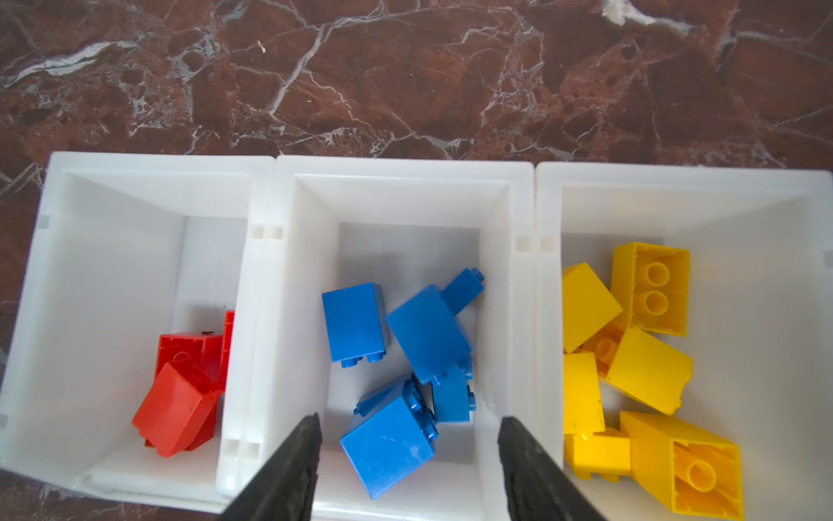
To fit around the red lego at column 178, row 407, the fingers should spread 1.4 in.
For the white plastic end bin at column 169, row 239 versus the blue lego at column 354, row 306, the deeper object is the white plastic end bin.
Looking at the yellow brick at column 683, row 462 and the red lego at column 178, row 407, what sits nearer the lens is the yellow brick.
